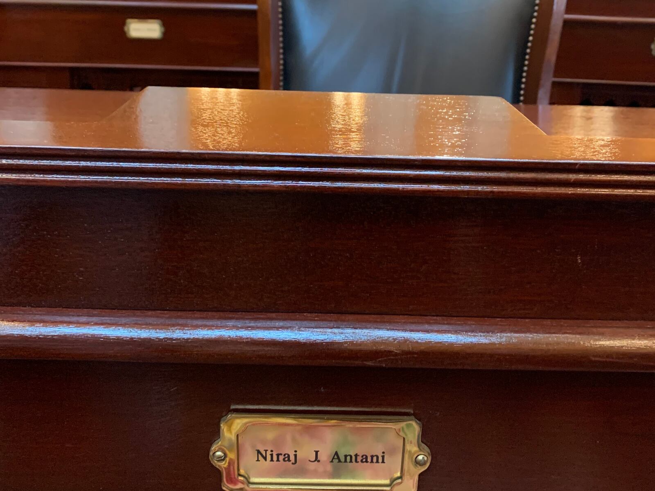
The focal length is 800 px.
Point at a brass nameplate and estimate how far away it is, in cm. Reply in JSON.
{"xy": [144, 29], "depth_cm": 216.2}
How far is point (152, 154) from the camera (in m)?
1.096
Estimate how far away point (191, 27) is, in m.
2.168
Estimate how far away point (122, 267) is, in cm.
113.3
